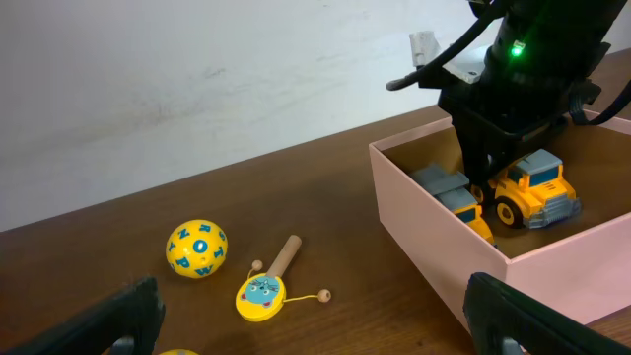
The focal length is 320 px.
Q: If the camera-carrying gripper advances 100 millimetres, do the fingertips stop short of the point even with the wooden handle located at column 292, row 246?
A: Yep.
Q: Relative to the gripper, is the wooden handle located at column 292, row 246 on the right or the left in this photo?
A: left
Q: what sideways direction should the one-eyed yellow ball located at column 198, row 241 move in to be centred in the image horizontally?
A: right
